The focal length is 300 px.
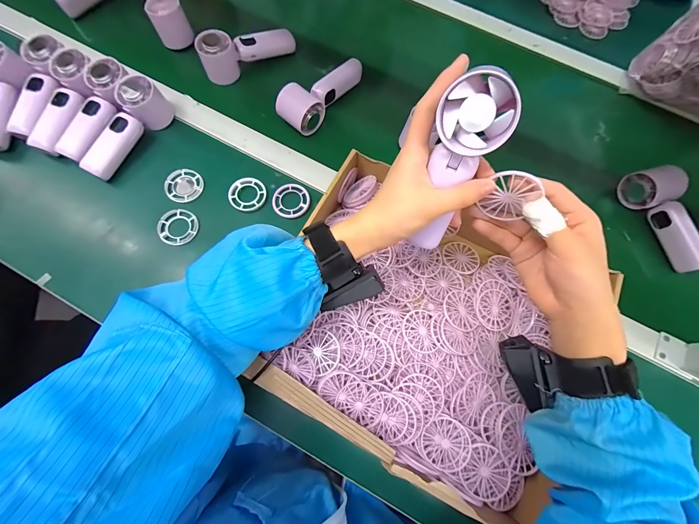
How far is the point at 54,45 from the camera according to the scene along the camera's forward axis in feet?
1.49

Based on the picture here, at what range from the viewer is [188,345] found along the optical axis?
0.24m

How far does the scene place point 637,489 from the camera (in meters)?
0.21

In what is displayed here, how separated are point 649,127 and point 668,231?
25.5 cm

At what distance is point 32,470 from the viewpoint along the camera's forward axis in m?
0.17

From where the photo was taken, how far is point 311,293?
0.913 feet

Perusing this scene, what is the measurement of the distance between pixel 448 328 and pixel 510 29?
0.59 meters

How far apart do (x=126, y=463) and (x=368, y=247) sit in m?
0.23

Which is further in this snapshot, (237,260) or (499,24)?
(499,24)

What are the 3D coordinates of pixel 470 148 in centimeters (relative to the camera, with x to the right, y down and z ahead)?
(9.1, -8.6, 22.9)

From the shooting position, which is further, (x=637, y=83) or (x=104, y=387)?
(x=637, y=83)

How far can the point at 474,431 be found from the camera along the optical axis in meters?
0.34

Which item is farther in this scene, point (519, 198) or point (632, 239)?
point (632, 239)

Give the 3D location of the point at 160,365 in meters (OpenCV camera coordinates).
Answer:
(-0.144, 0.079, 0.233)

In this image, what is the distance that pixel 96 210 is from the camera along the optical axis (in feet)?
1.41

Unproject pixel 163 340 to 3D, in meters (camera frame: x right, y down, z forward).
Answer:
(-0.144, 0.061, 0.236)

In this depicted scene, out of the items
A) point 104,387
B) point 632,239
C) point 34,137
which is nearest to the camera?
point 104,387

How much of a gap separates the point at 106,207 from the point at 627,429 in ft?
2.05

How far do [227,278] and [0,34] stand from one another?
0.71m

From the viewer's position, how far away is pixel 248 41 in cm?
48.9

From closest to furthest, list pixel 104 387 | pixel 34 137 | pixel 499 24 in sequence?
pixel 104 387, pixel 34 137, pixel 499 24

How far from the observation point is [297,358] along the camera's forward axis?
335 millimetres

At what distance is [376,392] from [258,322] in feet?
0.52
